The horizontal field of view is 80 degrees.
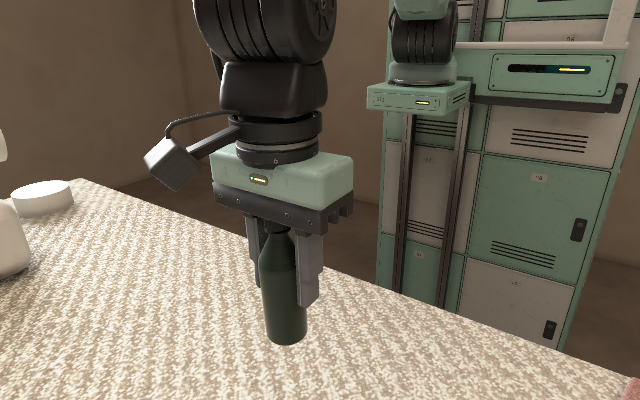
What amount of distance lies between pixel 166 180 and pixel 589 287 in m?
2.035

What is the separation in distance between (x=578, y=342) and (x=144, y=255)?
1.548m

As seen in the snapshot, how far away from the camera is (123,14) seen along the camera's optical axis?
8.975 ft

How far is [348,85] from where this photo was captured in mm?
2415

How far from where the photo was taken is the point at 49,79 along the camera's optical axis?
244.4 centimetres

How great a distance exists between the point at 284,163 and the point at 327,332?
0.999 ft

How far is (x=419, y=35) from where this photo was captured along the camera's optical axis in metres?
0.736

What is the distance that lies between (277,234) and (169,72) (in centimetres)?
325.8

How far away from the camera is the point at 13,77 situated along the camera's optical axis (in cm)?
228.9

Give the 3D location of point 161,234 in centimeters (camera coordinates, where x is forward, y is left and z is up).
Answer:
(74.9, 31.3, -6.8)

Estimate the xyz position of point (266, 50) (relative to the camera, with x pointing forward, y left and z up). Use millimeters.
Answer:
(241, 34, 95)

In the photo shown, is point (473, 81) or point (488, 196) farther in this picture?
point (488, 196)

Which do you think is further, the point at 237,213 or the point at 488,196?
the point at 237,213

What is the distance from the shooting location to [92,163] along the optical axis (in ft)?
9.111

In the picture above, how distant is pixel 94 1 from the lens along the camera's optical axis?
100.92 inches

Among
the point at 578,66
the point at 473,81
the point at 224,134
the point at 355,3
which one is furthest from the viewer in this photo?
the point at 355,3

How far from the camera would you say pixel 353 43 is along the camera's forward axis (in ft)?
7.543

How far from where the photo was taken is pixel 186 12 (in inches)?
117.90

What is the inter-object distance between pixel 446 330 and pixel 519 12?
698 mm

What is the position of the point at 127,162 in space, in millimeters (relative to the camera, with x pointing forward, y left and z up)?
(2996, 1523, 297)

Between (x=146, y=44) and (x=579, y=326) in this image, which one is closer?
(x=579, y=326)

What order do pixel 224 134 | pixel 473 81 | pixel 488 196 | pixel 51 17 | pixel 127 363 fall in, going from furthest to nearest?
1. pixel 51 17
2. pixel 488 196
3. pixel 473 81
4. pixel 127 363
5. pixel 224 134

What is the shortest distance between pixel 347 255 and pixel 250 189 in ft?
5.750
